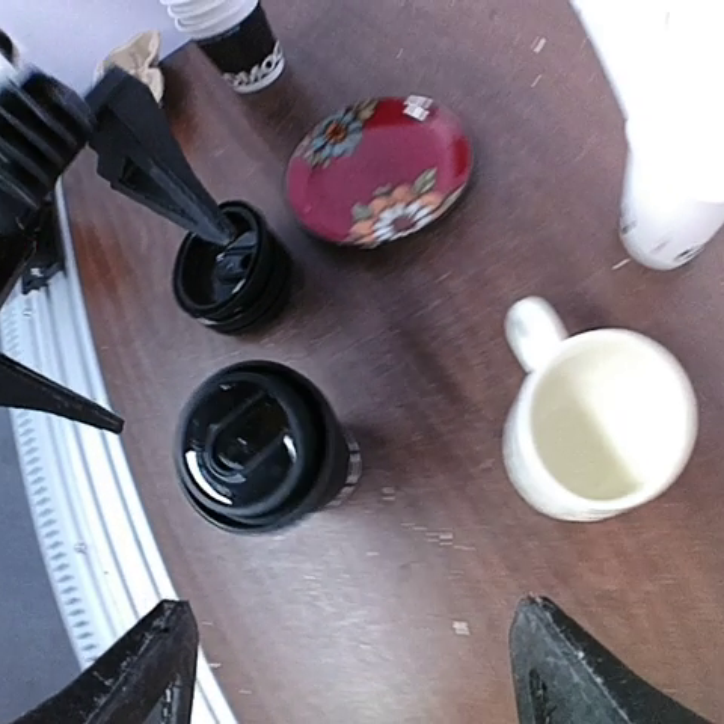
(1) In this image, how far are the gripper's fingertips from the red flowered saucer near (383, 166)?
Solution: It measures 38.3 cm.
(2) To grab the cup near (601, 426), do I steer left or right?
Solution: Easy: right.
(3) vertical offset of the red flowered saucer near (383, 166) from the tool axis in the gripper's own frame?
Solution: Move 7.0 cm up.
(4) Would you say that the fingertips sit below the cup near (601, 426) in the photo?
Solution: Yes.
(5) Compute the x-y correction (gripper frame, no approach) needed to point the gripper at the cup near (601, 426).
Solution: Go 15.6 cm right and 6.7 cm down.
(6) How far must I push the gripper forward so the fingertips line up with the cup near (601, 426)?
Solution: Roughly 18.5 cm ahead of the tips.
